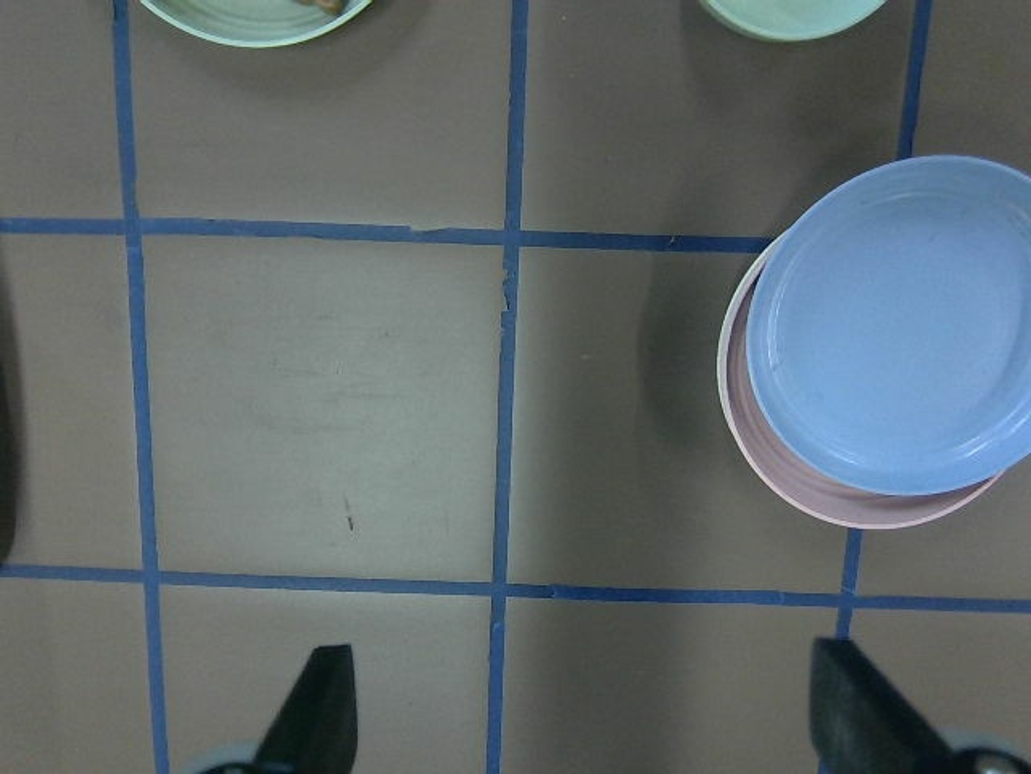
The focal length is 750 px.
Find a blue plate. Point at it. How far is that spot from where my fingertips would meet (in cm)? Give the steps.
Where the fingertips would meet: pixel (577, 657), depth: about 16.0 cm
Blue plate: pixel (890, 318), depth: about 46.8 cm
Forward = object depth - fingertip depth = 46.8 - 16.0 = 30.8 cm
Right of the fingertips: about 21.9 cm
Down from the fingertips: about -10.1 cm
Total distance = sqrt(forward^2 + right^2 + down^2) = sqrt(30.8^2 + 21.9^2 + (-10.1)^2) = 39.1 cm
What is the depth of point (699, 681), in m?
0.535
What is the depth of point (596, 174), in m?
0.471
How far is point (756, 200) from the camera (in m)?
0.474
